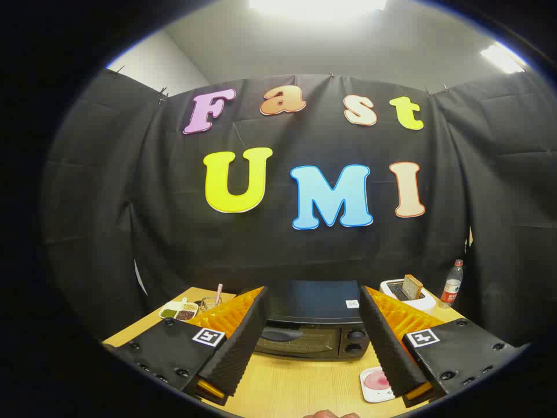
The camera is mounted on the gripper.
Between the plastic bottle at pixel (x=451, y=284) and the spot at (x=202, y=232), the one that comes first in depth is the plastic bottle at pixel (x=451, y=284).
Along the camera's viewing axis, the spot at (x=338, y=202) is 0.748 meters out.
Measured in 3D, the distance from the white toaster at pixel (x=429, y=303) to the black toaster oven at pixel (x=310, y=325) is 0.318 meters.
